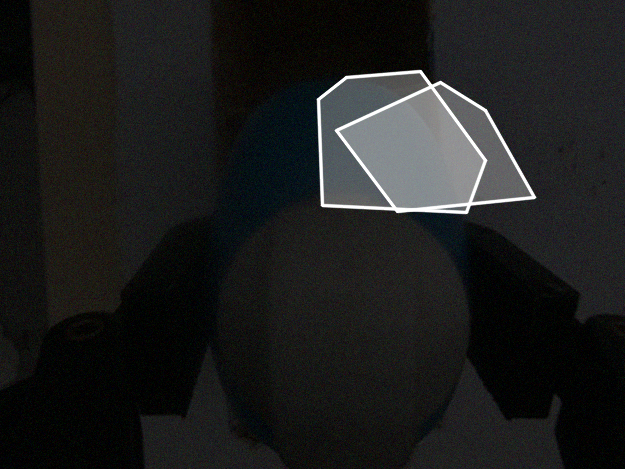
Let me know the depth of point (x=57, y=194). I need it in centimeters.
The z-distance from the camera to point (x=57, y=194) is 38.3 cm.

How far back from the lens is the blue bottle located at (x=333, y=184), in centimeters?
The photo places the blue bottle located at (x=333, y=184) at a depth of 7.3 cm.

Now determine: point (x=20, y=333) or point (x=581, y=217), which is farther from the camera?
Of the two, point (x=20, y=333) and point (x=581, y=217), the farther is point (x=20, y=333).

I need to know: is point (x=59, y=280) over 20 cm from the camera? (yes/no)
yes

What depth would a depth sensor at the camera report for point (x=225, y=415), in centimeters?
In this image, the depth of point (x=225, y=415) is roughly 35.3 cm.

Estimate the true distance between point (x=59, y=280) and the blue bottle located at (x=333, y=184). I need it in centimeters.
The blue bottle located at (x=333, y=184) lies at a distance from point (x=59, y=280) of about 39.6 cm.

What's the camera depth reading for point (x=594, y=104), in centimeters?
The range from the camera to point (x=594, y=104) is 35.2 cm.

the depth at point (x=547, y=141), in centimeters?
Measured from the camera, point (x=547, y=141) is 35.2 cm away.

